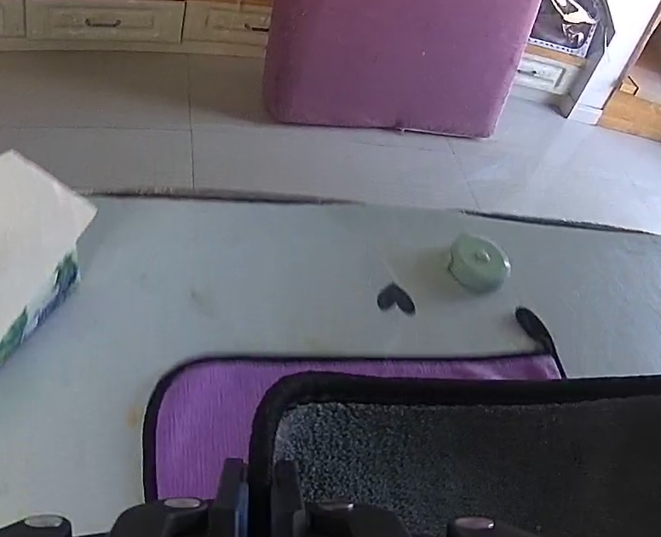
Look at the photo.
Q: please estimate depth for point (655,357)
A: 0.49 metres
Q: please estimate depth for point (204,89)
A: 1.82 metres
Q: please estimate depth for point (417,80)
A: 1.81 metres
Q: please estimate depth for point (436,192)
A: 1.79 metres
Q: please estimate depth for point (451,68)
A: 1.81 metres
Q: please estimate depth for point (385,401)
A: 0.18 metres
